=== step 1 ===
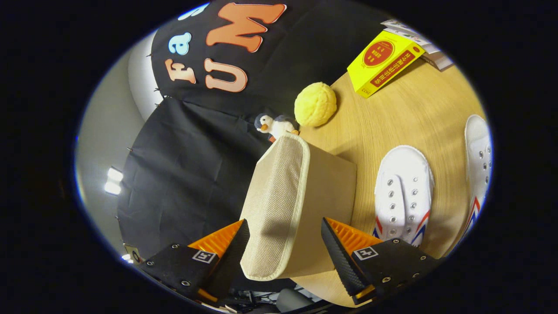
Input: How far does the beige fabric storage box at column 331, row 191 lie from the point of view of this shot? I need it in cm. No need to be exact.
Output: about 22 cm
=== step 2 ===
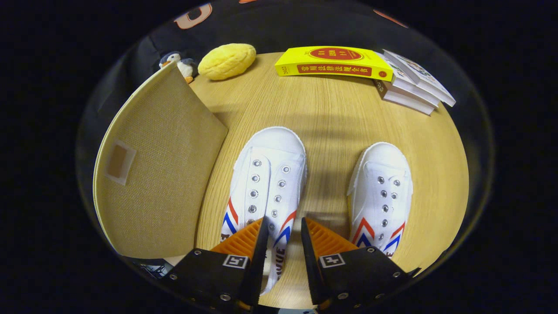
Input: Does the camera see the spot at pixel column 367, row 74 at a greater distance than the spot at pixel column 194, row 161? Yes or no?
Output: yes
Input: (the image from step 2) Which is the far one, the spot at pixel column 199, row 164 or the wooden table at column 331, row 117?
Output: the wooden table at column 331, row 117
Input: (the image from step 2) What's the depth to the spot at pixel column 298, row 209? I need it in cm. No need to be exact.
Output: about 17 cm
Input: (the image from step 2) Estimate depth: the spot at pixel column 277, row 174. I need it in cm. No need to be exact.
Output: about 16 cm
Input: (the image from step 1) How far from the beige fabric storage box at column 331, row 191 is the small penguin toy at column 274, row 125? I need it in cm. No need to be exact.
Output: about 49 cm
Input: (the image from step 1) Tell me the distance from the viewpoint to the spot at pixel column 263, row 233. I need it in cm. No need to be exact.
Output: about 15 cm
